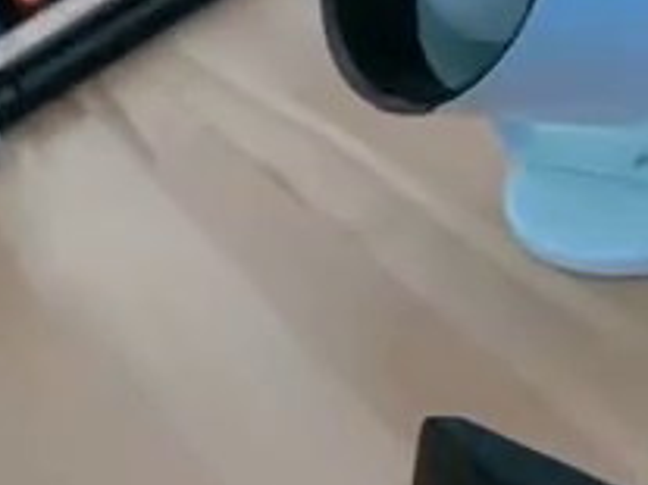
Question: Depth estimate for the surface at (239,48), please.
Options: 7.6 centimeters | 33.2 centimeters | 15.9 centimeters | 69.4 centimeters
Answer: 69.4 centimeters

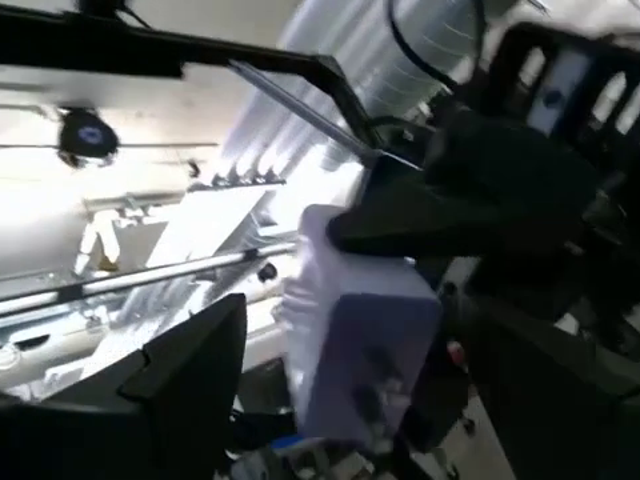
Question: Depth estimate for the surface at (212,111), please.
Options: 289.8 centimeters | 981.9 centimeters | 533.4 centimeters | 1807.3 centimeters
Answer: 289.8 centimeters

